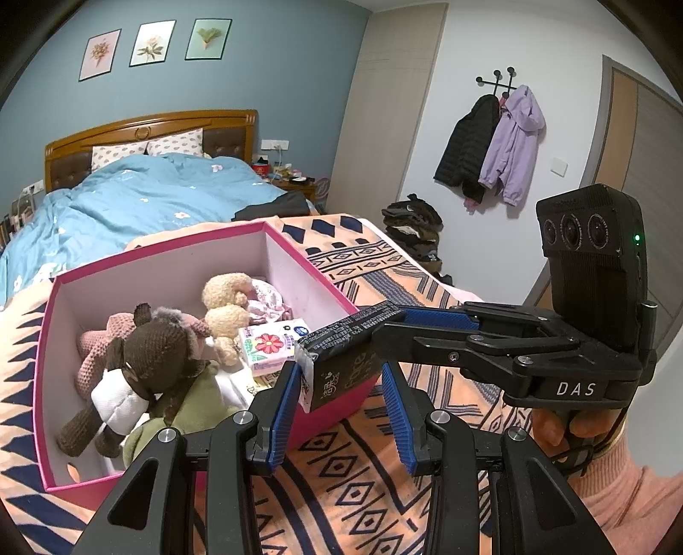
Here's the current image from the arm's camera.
From this vantage point, how far off is the pink box @ (171, 252) (millimetres)? Roughly 256 millimeters
Could you estimate how much farther the spot at pixel (294, 183) is from the camera than the spot at pixel (463, 160) (millimetres)? Roughly 647 millimeters
Please estimate how far the pink box @ (171, 252) lies from the spot at pixel (481, 266). Report lengths in millimetres. Roughly 1588 millimeters
